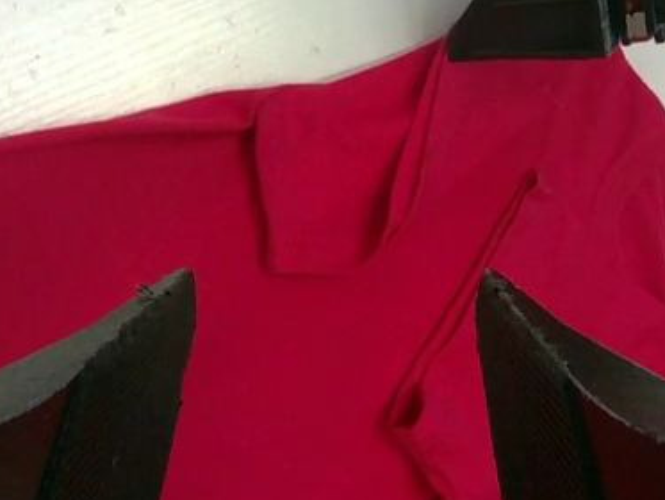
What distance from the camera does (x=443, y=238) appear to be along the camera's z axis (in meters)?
0.34

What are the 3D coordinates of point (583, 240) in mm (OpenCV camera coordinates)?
(141, -6, 384)

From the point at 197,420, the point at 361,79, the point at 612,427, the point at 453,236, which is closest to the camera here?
the point at 612,427

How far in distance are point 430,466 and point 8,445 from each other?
10.96 inches

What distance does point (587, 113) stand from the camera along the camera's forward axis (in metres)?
0.39

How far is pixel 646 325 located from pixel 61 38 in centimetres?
34.5

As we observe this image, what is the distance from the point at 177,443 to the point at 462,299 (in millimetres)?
151

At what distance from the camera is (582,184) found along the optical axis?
15.20 inches

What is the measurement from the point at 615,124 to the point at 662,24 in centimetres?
15.4

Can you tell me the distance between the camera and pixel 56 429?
0.09m

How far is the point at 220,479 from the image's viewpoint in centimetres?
29.4

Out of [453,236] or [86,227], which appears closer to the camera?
[86,227]

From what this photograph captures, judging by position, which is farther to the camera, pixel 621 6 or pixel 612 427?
pixel 621 6

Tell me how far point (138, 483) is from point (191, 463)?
18.1 cm

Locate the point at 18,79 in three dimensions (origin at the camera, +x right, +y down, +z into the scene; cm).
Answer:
(-11.5, -6.2, 25.5)

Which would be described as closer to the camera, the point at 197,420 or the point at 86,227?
the point at 86,227

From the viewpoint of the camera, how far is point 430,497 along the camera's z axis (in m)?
0.34

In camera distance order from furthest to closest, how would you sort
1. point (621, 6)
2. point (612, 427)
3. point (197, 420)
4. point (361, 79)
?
point (361, 79) → point (197, 420) → point (621, 6) → point (612, 427)

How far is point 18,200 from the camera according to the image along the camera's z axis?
255 mm

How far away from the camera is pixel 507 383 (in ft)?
0.39

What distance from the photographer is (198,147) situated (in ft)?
0.93

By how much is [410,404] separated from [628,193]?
18.7 centimetres

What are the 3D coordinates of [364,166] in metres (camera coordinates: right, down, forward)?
(0.015, -0.038, 0.318)
